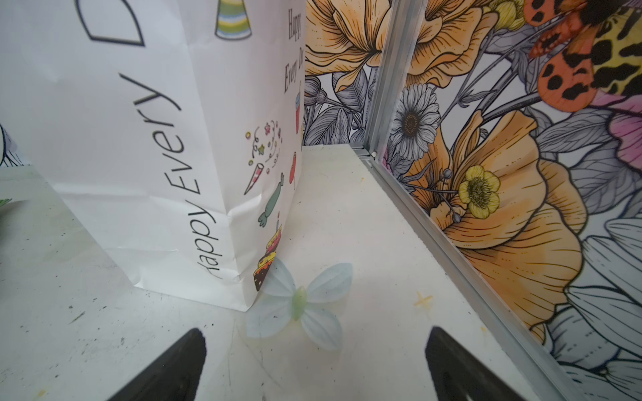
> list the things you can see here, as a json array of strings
["white paper bag with printed text and drawings", "pale flower or butterfly shape on the white surface", "white surface", "floral patterned panels", "grey metal-looking frame", "two dark gripper fingers"]
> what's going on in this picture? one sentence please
a white paper bag with 'happy every d...' printed on it stands on a white surface in front of panels covered in big orange and grey flowers, with two dark gripper fingers at the bottom of the view.
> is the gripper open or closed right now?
it's open
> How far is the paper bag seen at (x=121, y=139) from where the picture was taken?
108 millimeters.
